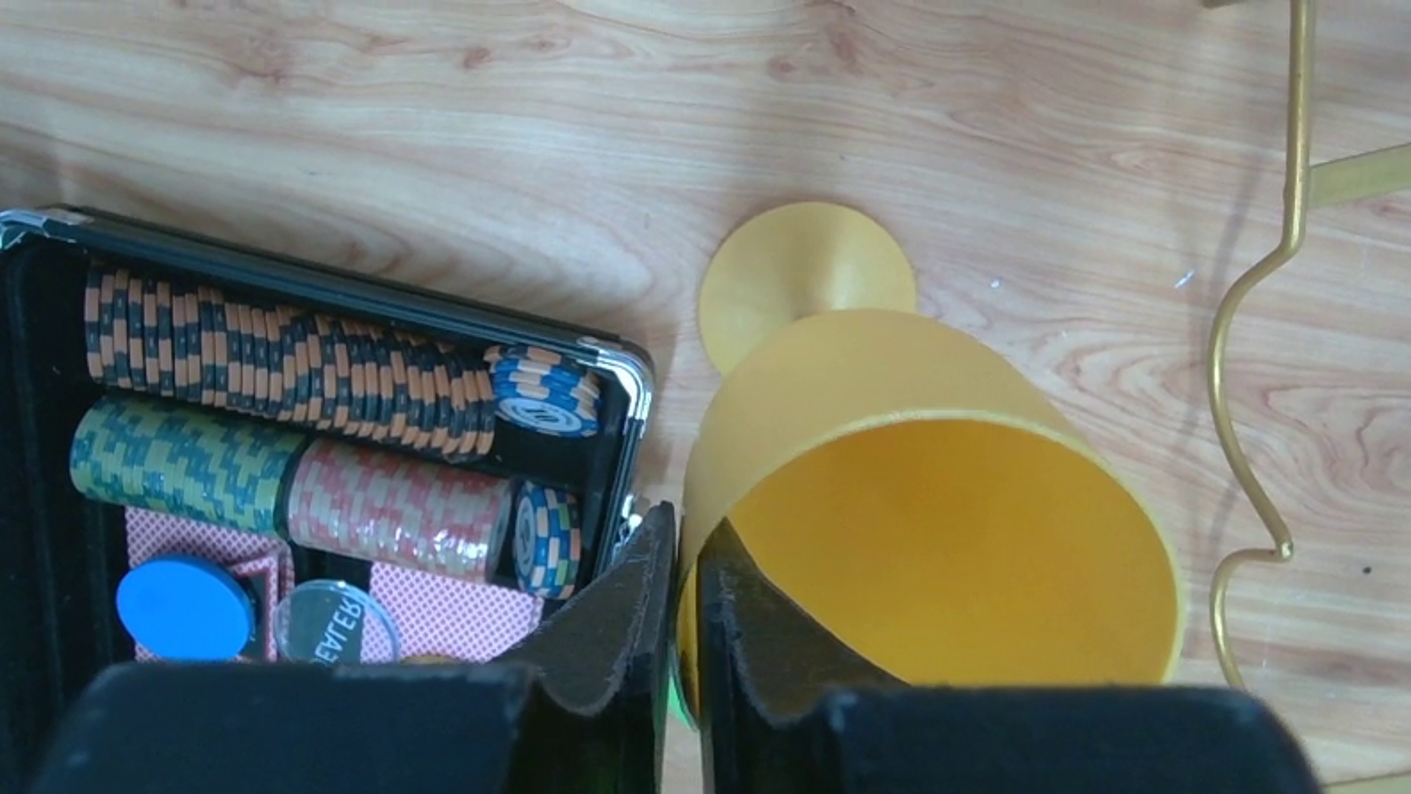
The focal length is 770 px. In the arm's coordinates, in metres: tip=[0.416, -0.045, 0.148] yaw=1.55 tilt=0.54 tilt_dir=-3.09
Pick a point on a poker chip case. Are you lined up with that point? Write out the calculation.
Poker chip case: pixel (34, 539)
Where the gripper would land: (700, 354)
Offset right in the picture ~ -0.234 m
Offset up in the picture ~ -0.065 m
Picture right, in the arm's axes = (cos(yaw), sin(yaw)) = (cos(1.55), sin(1.55)) = (0.021, 1.000)
Picture up, in the arm's axes = (-sin(yaw), cos(yaw)) = (-1.000, 0.021)
Move = offset right * picture right + offset up * picture up = -0.234 * (0.021, 1.000) + (-0.065) * (-1.000, 0.021) = (0.060, -0.235) m
New position = tip + move = (0.416, -0.045) + (0.060, -0.235) = (0.476, -0.280) m
Distance to move = sqrt(0.060**2 + (-0.235)**2) = 0.243 m
Lined up (within 0.02 m)? 0.243 >= 0.02, so no
